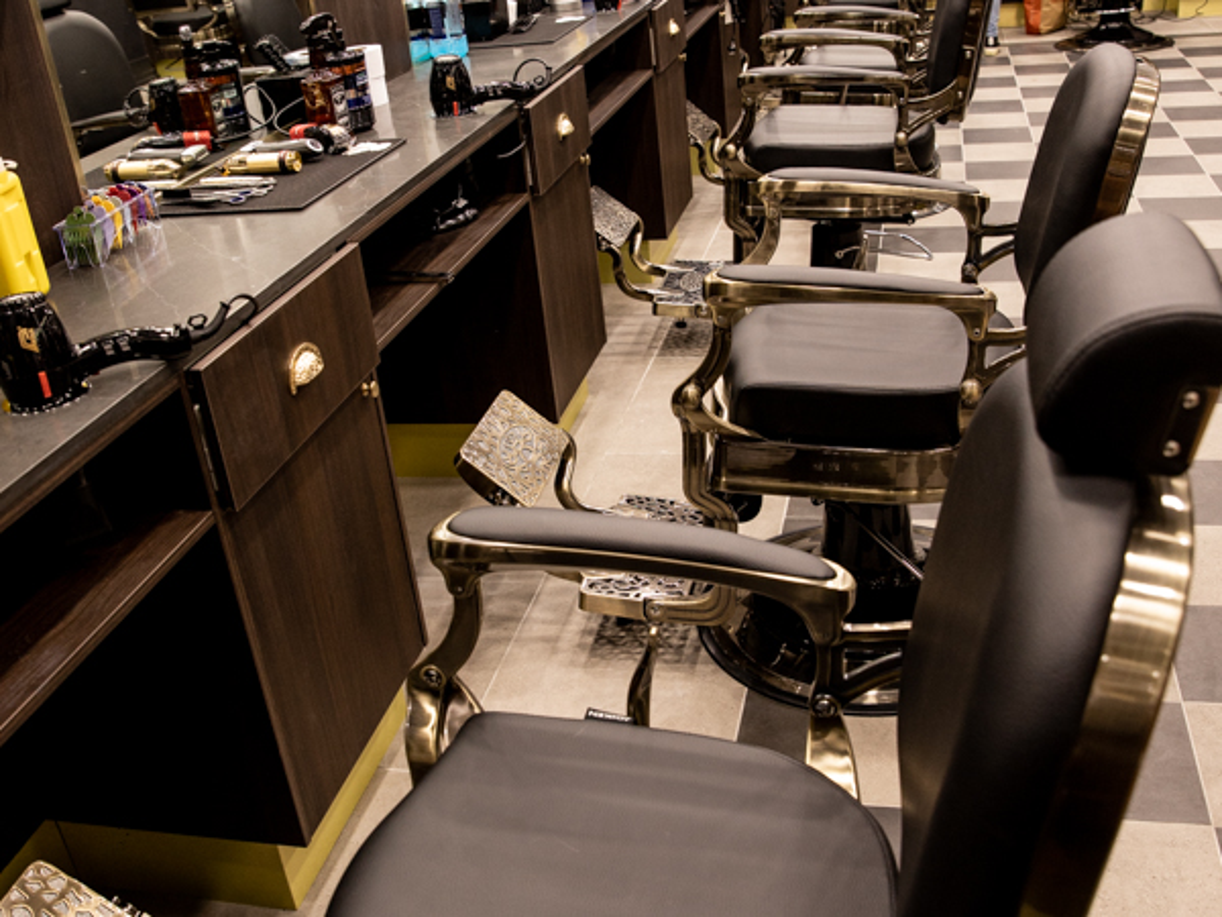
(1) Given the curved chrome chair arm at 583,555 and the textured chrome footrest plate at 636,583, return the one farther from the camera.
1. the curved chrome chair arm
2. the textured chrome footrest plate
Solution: 2
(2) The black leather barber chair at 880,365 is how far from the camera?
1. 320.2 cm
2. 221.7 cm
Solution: 2
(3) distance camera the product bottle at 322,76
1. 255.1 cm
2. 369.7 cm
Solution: 1
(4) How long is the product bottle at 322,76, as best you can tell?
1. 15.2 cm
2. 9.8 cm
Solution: 1
